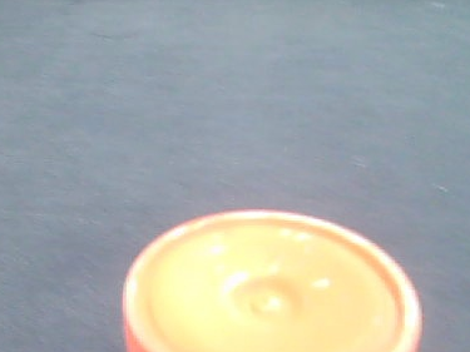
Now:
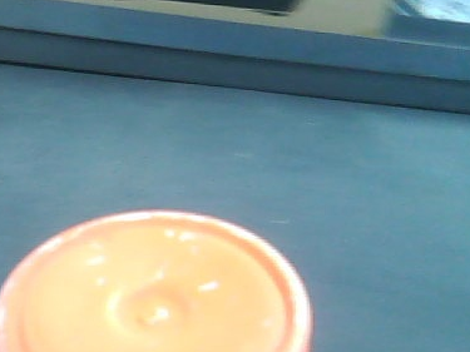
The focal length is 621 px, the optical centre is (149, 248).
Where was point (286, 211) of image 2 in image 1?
out of view
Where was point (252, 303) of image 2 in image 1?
moved
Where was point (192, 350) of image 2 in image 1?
moved
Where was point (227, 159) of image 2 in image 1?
[390, 2]
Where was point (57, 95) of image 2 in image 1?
out of view
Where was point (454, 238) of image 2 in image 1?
out of view
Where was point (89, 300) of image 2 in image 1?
moved
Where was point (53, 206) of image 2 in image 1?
[171, 33]
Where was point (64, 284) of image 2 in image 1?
moved
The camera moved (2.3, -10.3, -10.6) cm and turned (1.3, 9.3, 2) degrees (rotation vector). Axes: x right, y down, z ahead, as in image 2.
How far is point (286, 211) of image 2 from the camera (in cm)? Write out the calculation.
Same point in image 1: out of view, so can't triangulate
Estimated depth ~ 58.0 cm
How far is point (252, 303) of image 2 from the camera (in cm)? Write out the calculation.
Same point in image 1: it moved, so can't triangulate
Estimated depth ~ 9.5 cm
